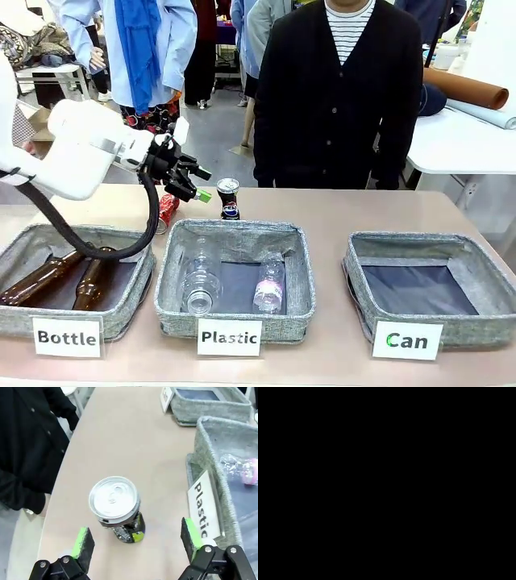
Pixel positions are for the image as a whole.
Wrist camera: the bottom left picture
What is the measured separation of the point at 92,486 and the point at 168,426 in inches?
10.13

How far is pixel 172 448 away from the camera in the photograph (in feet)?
1.226

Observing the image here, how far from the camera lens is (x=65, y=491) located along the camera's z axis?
34.8 cm

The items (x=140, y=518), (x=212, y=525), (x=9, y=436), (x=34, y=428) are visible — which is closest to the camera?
(x=212, y=525)

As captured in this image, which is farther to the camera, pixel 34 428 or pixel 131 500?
pixel 34 428

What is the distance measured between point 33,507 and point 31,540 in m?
0.882

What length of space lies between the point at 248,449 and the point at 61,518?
44.2cm

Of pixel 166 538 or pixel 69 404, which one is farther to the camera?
pixel 69 404

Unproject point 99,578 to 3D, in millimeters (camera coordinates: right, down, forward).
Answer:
(-48, 157, 239)

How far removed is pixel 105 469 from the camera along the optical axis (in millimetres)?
365

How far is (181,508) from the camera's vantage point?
0.289m

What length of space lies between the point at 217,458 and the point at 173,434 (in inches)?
8.76

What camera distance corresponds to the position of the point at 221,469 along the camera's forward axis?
187mm

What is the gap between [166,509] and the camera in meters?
0.293

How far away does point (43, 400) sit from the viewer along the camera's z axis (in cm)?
42.1

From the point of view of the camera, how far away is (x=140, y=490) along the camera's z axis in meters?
0.324

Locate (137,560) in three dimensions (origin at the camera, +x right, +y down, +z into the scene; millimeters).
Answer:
(14, 126, 250)

